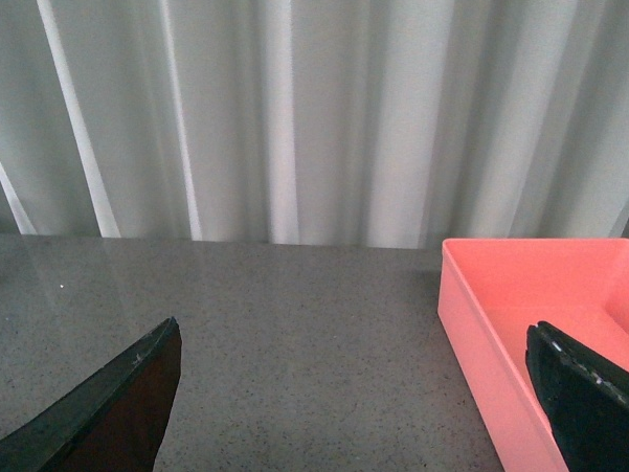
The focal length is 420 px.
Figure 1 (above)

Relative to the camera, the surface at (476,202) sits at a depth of 68.1 cm.
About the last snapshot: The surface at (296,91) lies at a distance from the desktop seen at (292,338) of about 33.1 cm.
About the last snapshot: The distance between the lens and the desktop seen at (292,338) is 50.7 cm.
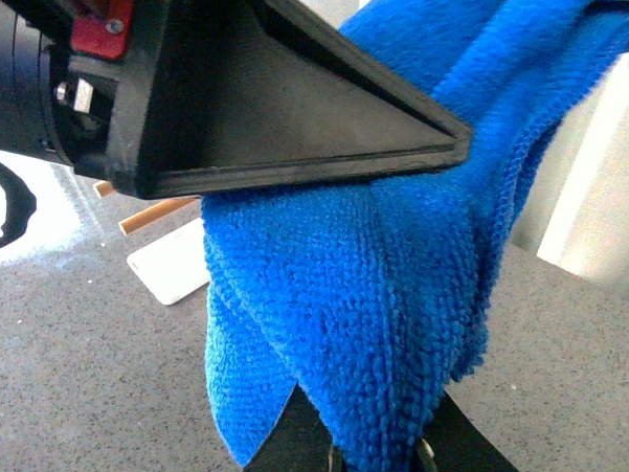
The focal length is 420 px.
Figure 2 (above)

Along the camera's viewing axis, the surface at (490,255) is 8.8 cm out.
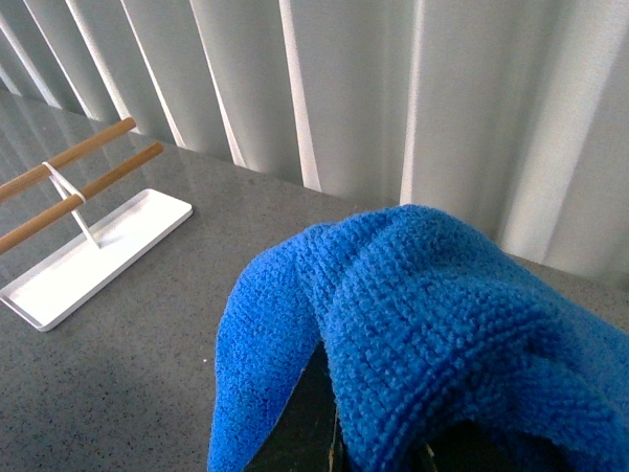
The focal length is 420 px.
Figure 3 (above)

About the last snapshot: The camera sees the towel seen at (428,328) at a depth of 6.5 cm.
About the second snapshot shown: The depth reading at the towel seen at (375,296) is 7.0 cm.
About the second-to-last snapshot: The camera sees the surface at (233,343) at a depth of 10.8 cm.
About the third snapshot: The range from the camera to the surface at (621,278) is 47.8 cm.
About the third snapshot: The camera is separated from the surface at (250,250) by 55.4 cm.
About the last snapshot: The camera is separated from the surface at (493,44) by 40.3 cm.
